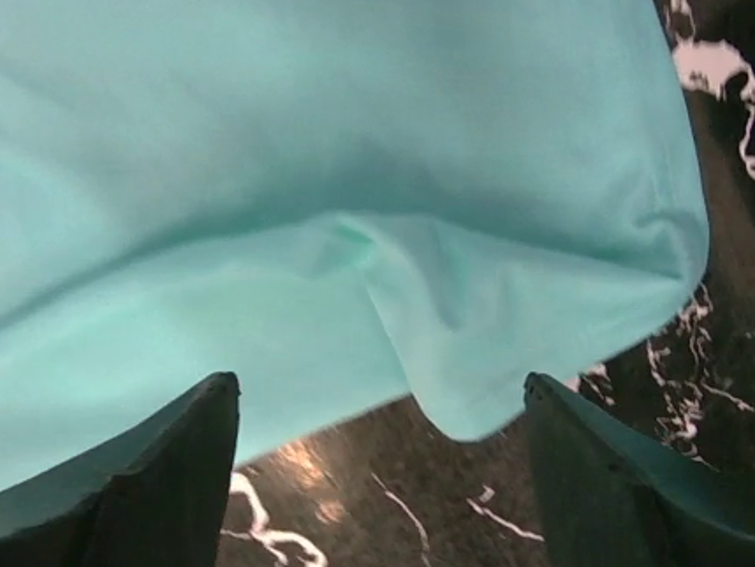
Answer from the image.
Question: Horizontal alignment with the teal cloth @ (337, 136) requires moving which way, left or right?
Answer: Left.

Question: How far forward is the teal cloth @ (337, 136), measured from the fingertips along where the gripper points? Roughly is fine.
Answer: Around 10 cm.

